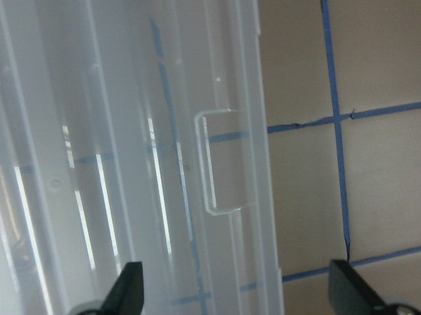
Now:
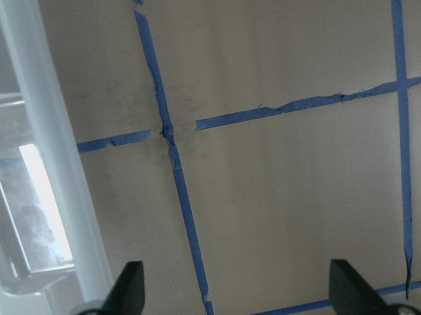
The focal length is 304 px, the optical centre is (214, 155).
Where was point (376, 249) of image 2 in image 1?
[324, 236]
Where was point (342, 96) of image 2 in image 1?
[297, 125]
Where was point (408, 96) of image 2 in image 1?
[341, 126]
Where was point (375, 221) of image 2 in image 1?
[323, 214]
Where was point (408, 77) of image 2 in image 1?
[340, 113]
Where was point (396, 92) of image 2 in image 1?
[333, 123]
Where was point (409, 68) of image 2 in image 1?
[341, 108]
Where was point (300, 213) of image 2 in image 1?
[270, 208]
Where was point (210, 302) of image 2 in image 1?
[202, 279]
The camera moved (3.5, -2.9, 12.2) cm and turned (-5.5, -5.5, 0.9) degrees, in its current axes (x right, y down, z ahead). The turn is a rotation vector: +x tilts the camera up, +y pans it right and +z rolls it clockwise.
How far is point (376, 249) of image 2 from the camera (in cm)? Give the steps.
Match in image 1: (324, 236)
Lens distortion: small
Corrected for the turn = (324, 236) rotated by (5.5, 5.5, -0.9) degrees = (357, 206)
Disparity in y = 206 - 249 = -43 px
Pixels from centre = 206 - 155 = 51 px
Depth = (focal length * move down - pixels from centre * move ahead) / disparity = (304 * (-2.9) - 51 * 12.2) / (-43) = (-881.6 - 622.2) / (-43) = -1503.8 / (-43) = 35.0 cm
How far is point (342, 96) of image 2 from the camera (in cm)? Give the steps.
Match in image 1: (297, 125)
Lens distortion: small
Corrected for the turn = (297, 125) rotated by (5.5, 5.5, -0.9) degrees = (330, 92)
Disparity in x = 330 - 342 = -12 px
Pixels from centre = 330 - 214 = 116 px
Depth = (focal length * move right - pixels from centre * move ahead) / disparity = (304 * 3.5 - 116 * 12.2) / (-12) = (1064 - 1415.2) / (-12) = -351.2 / (-12) = 29.3 cm
